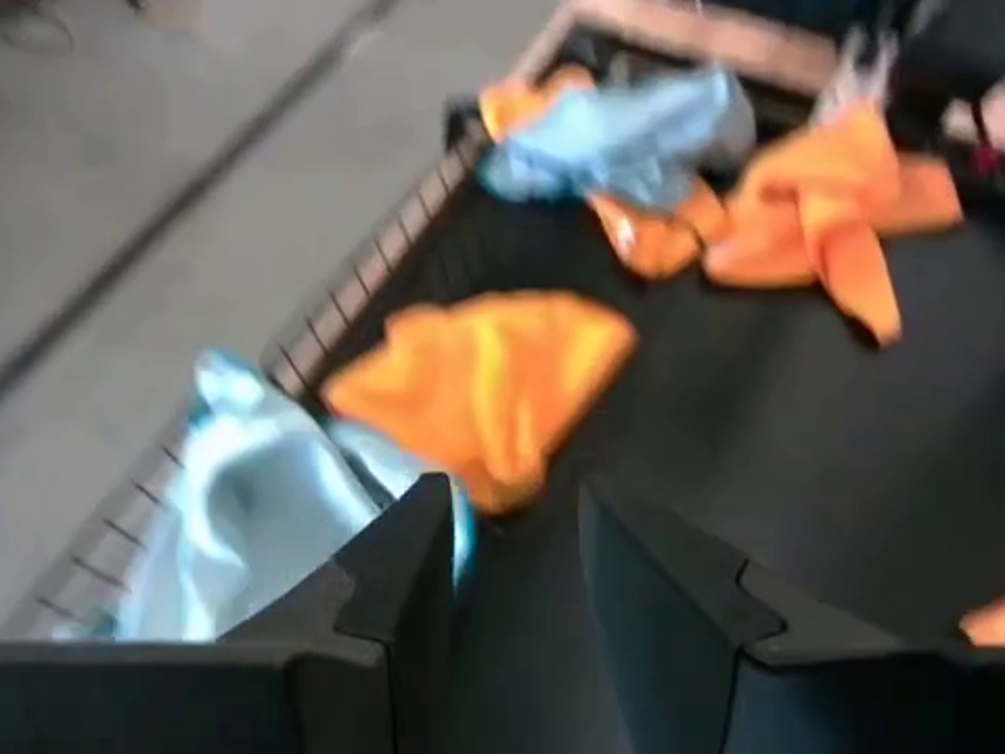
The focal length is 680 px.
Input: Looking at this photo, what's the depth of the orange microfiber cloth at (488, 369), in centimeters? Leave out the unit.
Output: 54.8
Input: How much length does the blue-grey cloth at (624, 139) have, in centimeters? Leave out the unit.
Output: 27.6
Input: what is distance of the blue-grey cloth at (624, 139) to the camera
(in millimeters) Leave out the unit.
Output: 639
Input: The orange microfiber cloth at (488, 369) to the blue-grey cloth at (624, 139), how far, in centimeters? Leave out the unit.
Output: 27.2
